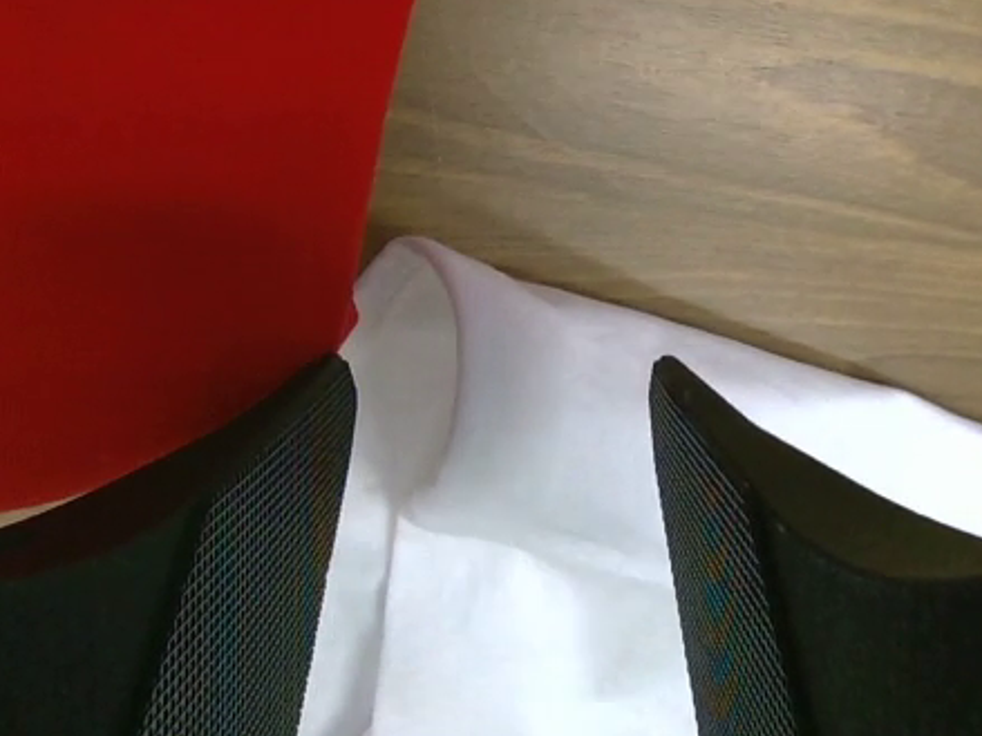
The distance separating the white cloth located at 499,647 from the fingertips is 0.125 m.
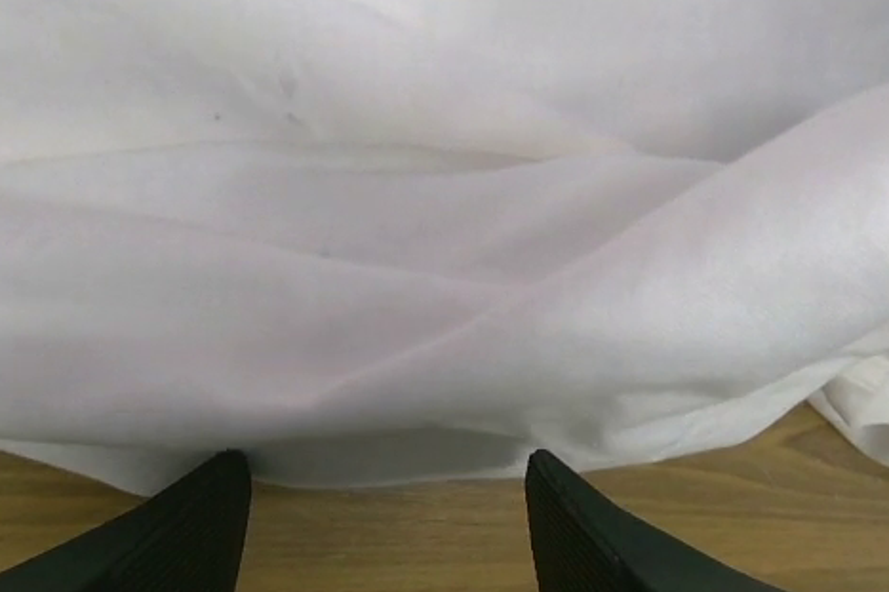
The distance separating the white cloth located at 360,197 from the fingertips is 0.054 m.
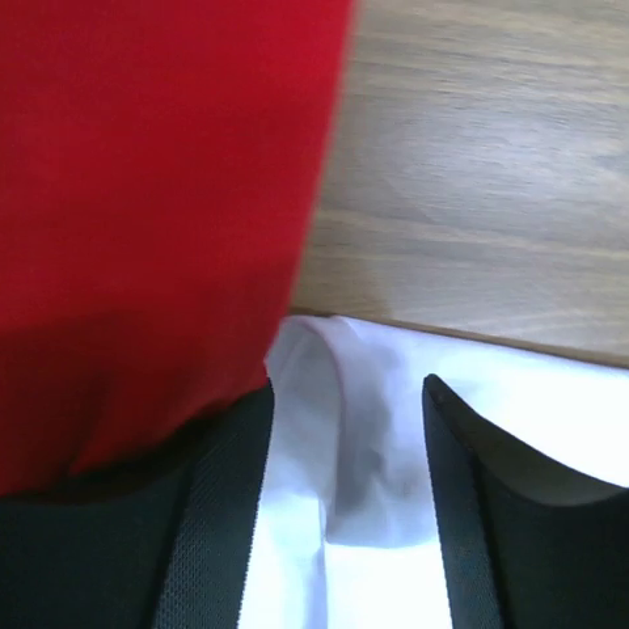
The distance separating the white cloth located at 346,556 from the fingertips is 0.079 m.
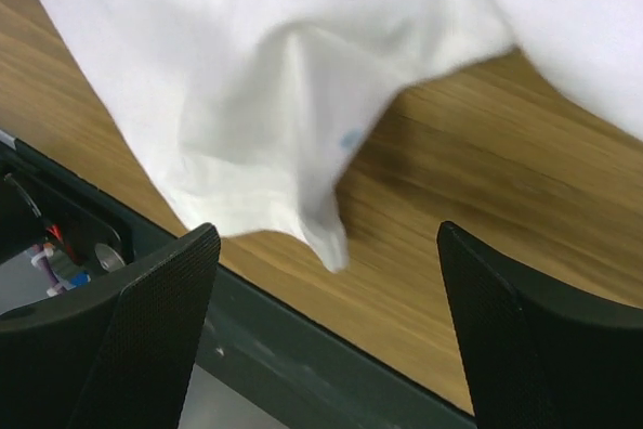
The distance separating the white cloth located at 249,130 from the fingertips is 0.052 m.
